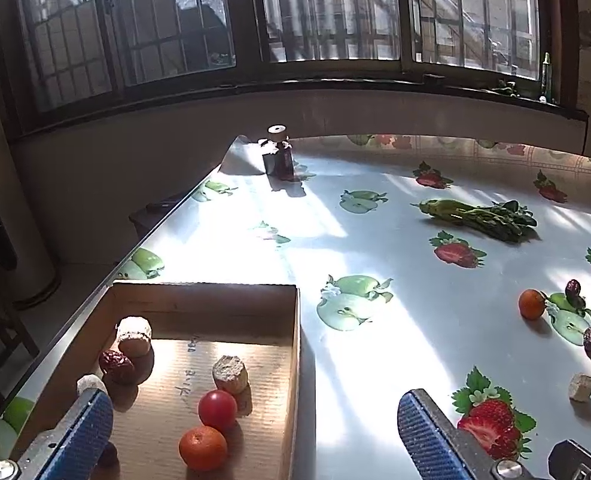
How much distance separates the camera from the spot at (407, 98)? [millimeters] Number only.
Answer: 1228
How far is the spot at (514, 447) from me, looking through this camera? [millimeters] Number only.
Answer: 215
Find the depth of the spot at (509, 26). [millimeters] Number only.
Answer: 1107
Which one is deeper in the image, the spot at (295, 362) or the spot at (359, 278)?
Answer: spot at (359, 278)
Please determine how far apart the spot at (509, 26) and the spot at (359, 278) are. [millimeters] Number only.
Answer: 1402
